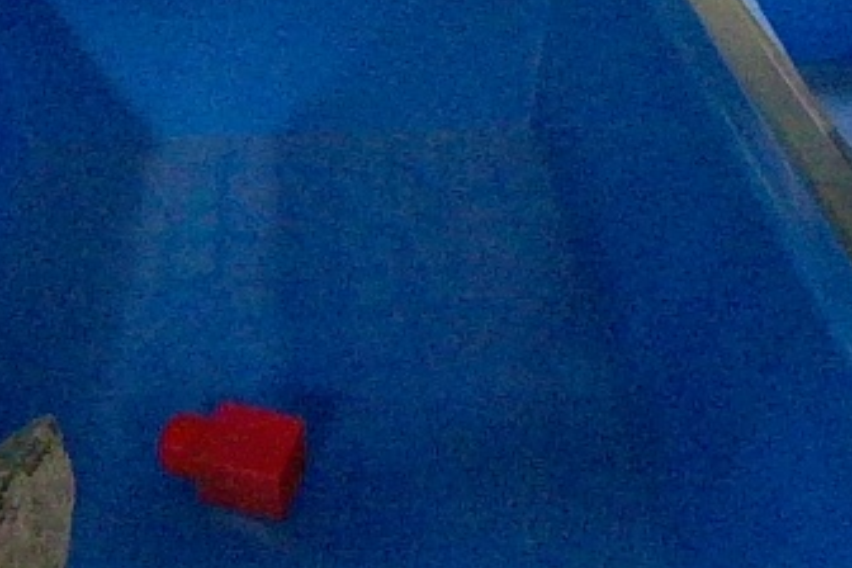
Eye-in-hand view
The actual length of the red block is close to 6.2 centimeters.
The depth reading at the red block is 40.8 centimeters.
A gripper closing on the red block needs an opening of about 4.4 centimeters.
